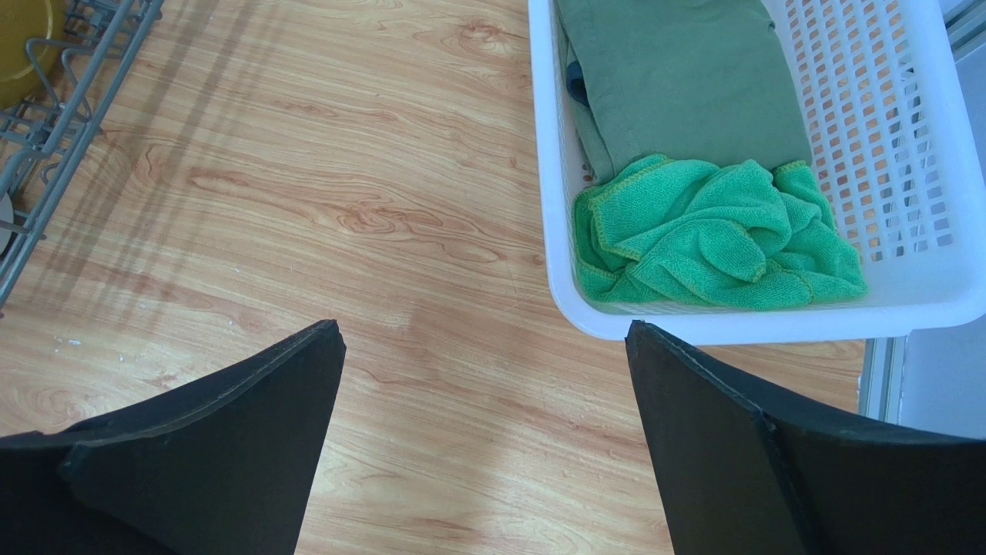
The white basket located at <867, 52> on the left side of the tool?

No.

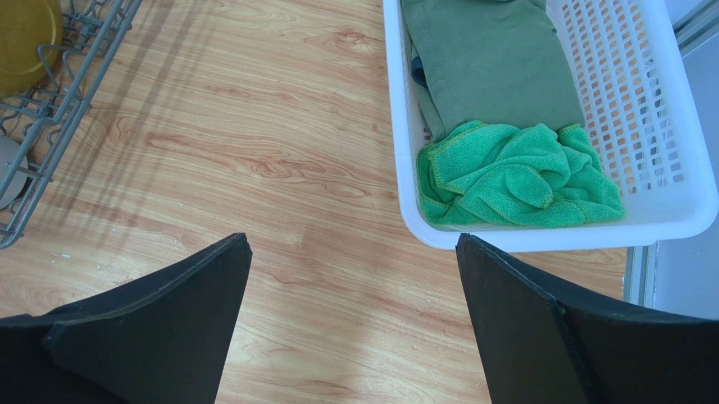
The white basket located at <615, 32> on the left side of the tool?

No.

